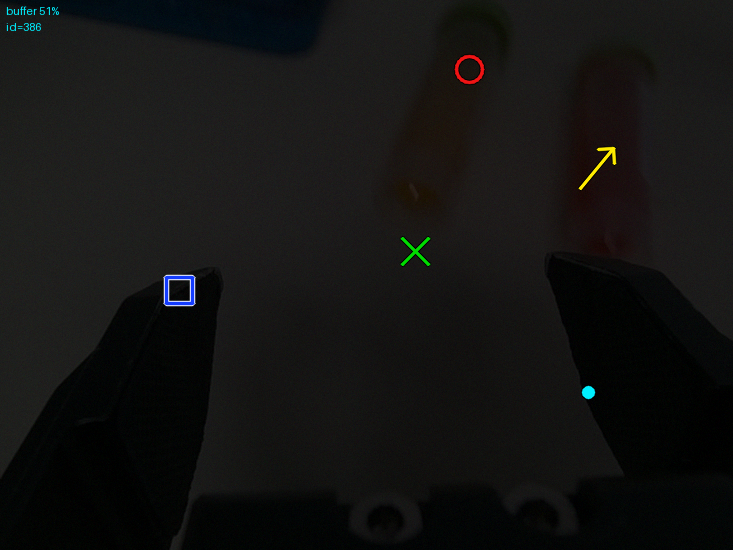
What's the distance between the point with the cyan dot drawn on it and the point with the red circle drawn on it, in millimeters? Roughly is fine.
about 164 millimeters
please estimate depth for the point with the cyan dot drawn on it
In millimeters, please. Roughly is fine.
about 92 millimeters
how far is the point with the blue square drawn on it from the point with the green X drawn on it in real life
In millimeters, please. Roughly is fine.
about 117 millimeters
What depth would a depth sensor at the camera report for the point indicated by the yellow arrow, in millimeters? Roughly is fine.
about 204 millimeters
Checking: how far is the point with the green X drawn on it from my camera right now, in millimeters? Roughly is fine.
about 190 millimeters
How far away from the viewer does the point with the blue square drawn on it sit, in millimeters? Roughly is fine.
about 82 millimeters
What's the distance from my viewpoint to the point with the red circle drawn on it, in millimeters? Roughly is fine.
about 220 millimeters
